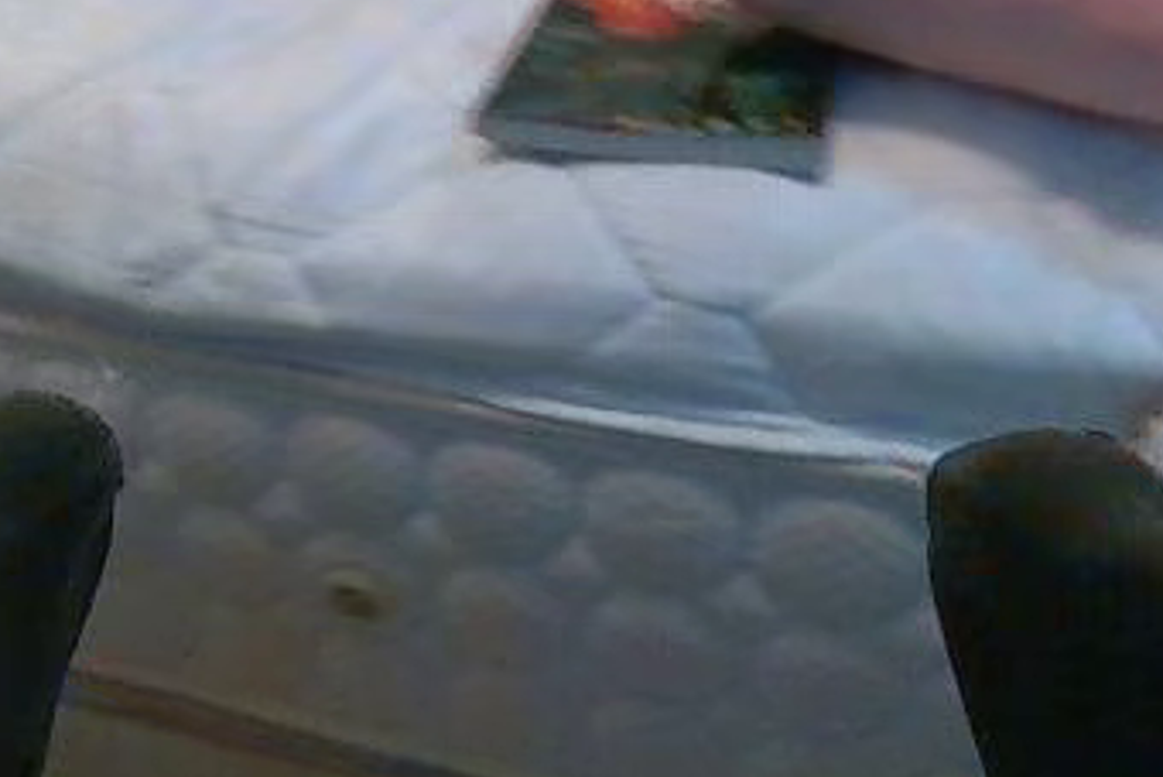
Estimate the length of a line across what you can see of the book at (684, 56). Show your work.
Actual size ≈ 13.7 cm
Endpoints: (519, 38), (832, 73)
Apparent size = √((832 - 519)² + (73 - 38)²) = 315 px
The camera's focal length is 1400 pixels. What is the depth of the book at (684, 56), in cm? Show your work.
Depth = focal length × actual size / apparent size = 1400 × 13.7 / 315 = 60.9 cm
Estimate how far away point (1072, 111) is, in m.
0.514
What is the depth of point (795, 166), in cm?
51.8
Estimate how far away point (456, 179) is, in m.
0.565
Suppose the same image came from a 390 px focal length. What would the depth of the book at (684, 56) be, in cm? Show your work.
Depth = focal length × actual size / apparent size = 390 × 13.7 / 315 = 17.0 cm
